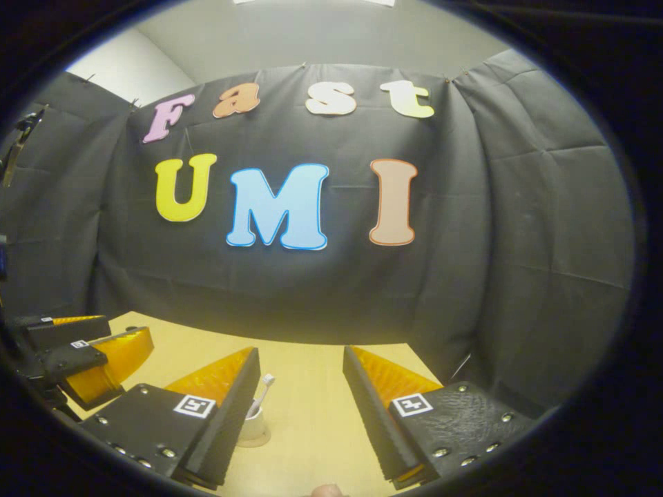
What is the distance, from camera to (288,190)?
67.0 cm

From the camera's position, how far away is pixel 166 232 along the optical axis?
0.681 metres

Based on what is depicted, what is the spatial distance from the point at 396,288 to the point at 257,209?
529 millimetres

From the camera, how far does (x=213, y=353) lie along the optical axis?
488mm

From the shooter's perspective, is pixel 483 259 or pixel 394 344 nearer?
pixel 483 259

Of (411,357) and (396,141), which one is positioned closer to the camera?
(411,357)

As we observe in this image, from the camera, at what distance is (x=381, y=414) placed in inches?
2.57

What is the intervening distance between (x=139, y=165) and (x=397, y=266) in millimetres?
1187

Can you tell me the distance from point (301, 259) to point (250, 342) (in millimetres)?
342

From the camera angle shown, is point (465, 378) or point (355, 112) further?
point (355, 112)

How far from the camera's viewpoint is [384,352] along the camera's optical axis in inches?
23.67

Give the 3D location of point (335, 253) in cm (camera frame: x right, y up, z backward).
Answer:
(1.4, -1.7, -66.4)

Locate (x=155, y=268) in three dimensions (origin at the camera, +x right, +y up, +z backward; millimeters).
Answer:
(-700, -88, -677)

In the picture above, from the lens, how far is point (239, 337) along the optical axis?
617mm

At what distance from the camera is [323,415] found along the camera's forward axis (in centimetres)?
31.7

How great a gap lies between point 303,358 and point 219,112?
3.589 ft

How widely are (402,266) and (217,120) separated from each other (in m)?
0.947

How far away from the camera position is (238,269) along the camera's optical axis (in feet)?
2.255

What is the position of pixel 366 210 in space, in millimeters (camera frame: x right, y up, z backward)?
(107, 129, -659)

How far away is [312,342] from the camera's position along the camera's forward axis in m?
0.683

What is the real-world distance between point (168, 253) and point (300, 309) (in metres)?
0.561
